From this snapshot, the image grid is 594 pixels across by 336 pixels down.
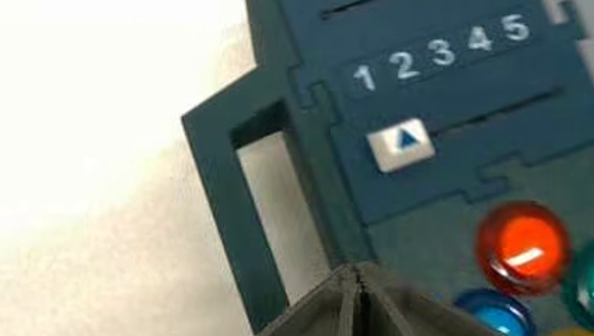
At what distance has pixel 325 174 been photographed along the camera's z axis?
211 millimetres

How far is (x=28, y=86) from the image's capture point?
1.012 ft

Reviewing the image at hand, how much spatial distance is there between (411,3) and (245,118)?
75 mm

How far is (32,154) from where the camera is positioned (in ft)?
0.99

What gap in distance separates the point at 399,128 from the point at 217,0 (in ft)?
0.52

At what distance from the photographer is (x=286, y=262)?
29.0cm

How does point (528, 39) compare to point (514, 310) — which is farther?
point (528, 39)

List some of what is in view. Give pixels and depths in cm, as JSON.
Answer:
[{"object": "box handle", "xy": [227, 196], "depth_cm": 20.9}, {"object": "bottom slider", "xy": [399, 142], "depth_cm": 20.0}, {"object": "coloured buttons", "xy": [526, 245], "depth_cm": 19.9}]

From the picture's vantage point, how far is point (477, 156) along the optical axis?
0.21m

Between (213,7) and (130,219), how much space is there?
11.6cm

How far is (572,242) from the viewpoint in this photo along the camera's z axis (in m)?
0.21

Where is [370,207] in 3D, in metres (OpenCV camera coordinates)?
(0.026, 0.014, 0.209)

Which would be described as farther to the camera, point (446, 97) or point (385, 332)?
point (446, 97)

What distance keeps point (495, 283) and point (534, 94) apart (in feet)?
0.23

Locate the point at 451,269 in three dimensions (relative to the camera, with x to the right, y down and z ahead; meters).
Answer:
(0.053, 0.035, 0.205)

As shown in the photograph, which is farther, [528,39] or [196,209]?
[196,209]

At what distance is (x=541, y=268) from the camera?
0.651ft

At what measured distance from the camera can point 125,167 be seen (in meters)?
0.30
